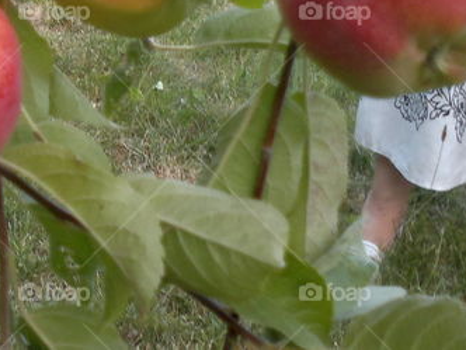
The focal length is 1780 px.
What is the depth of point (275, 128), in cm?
59.7
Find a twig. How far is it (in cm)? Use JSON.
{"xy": [275, 117], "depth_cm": 59.2}
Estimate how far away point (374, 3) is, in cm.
53.9
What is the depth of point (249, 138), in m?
0.609
